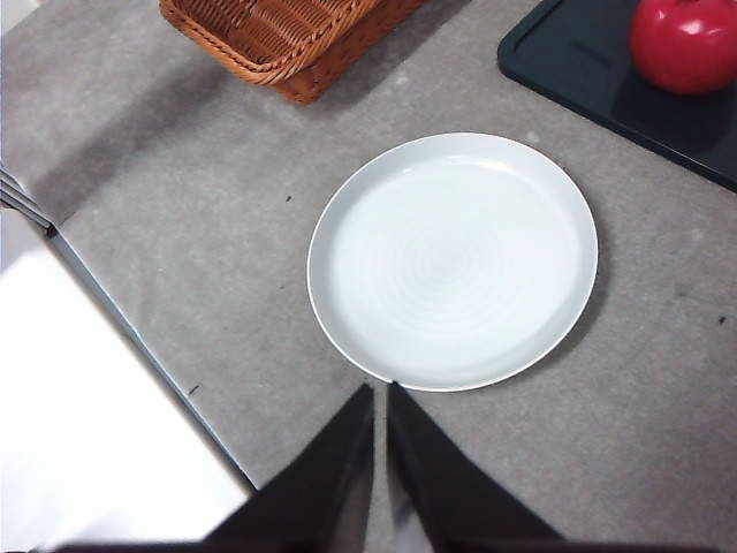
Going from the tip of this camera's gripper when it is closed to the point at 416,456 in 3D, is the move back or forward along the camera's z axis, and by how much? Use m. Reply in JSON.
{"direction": "back", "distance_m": 0.037}

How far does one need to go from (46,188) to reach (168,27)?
21.0cm

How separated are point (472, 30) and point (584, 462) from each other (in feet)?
1.127

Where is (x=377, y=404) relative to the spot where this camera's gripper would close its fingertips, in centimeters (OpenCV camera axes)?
(-0.1, 5.1, 19.9)

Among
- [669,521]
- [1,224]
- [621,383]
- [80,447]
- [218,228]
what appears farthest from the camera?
[1,224]

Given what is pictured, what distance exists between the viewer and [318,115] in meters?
0.440

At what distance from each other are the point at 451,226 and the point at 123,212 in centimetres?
28.7

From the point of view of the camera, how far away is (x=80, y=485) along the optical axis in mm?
349

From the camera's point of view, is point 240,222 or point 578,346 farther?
point 240,222

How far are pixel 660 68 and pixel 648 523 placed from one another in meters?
0.267

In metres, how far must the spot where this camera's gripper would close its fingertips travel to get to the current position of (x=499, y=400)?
0.200

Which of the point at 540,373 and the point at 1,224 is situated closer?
the point at 540,373

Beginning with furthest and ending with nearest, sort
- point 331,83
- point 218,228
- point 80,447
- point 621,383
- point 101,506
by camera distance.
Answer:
1. point 331,83
2. point 218,228
3. point 80,447
4. point 101,506
5. point 621,383

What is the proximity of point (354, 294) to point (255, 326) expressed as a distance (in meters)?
0.076

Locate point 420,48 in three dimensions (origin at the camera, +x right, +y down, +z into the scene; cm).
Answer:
(3.7, -19.2, 44.1)

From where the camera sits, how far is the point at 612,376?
29.5cm

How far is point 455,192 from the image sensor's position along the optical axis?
36.8 cm

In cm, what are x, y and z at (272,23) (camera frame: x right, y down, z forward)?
(-10.0, -23.8, 49.4)

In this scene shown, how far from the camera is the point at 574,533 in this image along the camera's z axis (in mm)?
268

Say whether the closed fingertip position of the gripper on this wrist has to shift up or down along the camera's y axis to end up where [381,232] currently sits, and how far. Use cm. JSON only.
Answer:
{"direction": "up", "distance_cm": 6.0}

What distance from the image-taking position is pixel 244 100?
47.1 cm

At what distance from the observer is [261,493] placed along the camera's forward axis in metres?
0.077

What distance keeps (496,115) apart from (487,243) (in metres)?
0.111

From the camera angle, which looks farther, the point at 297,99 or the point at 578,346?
the point at 297,99

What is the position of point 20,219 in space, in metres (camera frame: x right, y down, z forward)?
(-0.329, -0.051, 0.479)

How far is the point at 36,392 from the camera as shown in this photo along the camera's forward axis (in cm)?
39.2

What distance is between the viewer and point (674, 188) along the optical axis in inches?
13.08
